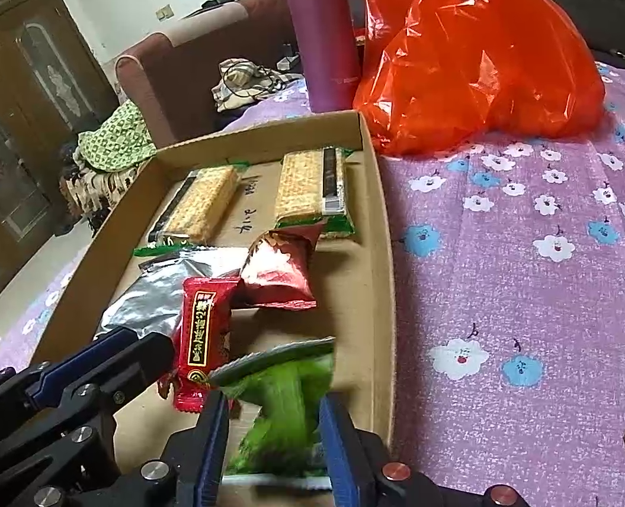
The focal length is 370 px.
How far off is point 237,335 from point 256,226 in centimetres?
9.2

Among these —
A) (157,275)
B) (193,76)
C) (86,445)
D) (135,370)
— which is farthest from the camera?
(193,76)

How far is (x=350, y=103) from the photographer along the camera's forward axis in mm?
372

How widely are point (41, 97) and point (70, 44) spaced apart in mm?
564

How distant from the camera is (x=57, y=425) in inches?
3.15

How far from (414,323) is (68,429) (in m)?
0.157

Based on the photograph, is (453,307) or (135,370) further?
(453,307)

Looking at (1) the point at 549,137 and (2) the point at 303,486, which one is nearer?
(2) the point at 303,486

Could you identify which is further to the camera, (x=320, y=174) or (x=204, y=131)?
(x=204, y=131)

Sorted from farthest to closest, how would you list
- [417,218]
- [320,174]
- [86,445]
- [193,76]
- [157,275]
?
1. [193,76]
2. [320,174]
3. [417,218]
4. [157,275]
5. [86,445]

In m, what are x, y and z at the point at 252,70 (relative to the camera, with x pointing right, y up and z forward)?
(-0.214, 0.734, 1.302)

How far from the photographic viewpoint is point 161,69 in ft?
3.632

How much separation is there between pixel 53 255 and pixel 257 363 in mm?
2765

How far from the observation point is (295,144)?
0.314 meters

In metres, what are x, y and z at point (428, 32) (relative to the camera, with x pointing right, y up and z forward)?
(0.094, 0.174, 0.236)

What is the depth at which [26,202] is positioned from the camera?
2.261 m

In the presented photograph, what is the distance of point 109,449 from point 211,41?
1502 mm

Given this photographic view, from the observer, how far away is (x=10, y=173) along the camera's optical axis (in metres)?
2.094

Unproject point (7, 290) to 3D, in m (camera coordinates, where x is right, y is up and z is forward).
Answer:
(-2.334, -0.193, 2.076)

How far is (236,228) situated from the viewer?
10.27 inches

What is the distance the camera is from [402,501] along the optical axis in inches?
2.53

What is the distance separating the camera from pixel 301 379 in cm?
13.2

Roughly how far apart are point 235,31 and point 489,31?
1401 millimetres
